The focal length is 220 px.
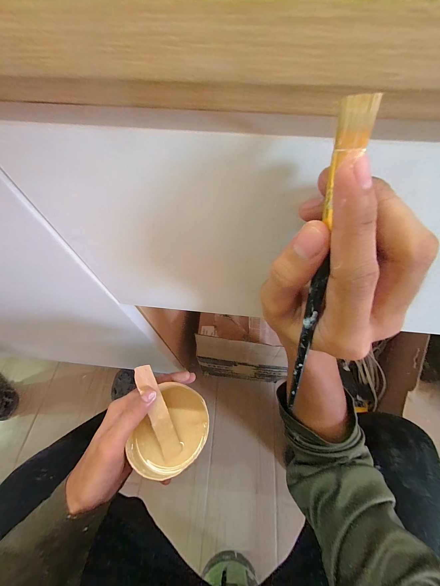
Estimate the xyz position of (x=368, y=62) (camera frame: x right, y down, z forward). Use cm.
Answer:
(4.7, -7.3, 7.0)

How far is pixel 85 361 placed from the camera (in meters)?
1.004

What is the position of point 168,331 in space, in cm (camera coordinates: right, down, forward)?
(-11.9, 8.9, 51.1)

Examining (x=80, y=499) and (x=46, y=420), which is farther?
(x=46, y=420)

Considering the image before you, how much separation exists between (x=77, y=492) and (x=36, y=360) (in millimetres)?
848

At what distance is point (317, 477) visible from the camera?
25.3 cm

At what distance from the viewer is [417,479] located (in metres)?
0.265

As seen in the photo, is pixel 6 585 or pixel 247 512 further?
pixel 247 512

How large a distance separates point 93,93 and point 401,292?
0.171 meters

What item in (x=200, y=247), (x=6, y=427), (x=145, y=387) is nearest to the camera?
(x=200, y=247)

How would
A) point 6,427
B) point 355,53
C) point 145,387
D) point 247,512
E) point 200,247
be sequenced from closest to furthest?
point 355,53, point 200,247, point 145,387, point 247,512, point 6,427

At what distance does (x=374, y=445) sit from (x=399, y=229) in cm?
34.1

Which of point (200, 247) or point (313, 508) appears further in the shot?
point (313, 508)

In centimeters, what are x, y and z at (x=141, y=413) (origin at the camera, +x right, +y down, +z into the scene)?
(-7.9, 12.1, 22.2)

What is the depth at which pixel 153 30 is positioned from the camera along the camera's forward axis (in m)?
0.068

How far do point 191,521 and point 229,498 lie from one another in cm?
11.5

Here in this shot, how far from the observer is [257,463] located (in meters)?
0.670

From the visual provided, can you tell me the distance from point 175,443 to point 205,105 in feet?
0.964

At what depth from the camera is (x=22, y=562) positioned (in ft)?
0.633

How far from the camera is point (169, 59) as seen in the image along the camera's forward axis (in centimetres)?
7.3

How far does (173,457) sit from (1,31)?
315mm

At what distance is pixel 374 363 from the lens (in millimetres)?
657

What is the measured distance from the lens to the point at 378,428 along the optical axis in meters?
0.302
